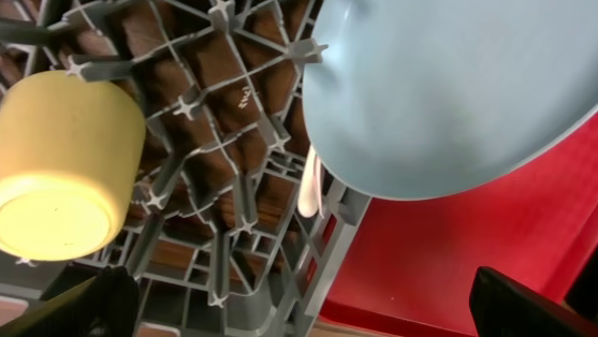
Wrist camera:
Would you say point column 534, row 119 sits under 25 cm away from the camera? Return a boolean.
True
